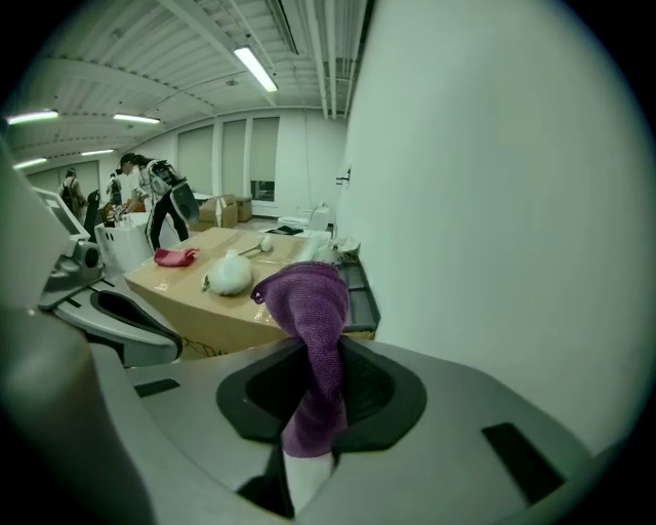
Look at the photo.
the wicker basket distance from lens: Wicker basket not found.
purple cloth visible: YES.
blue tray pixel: No blue tray in view.
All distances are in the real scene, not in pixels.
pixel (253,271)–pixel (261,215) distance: 398 cm.
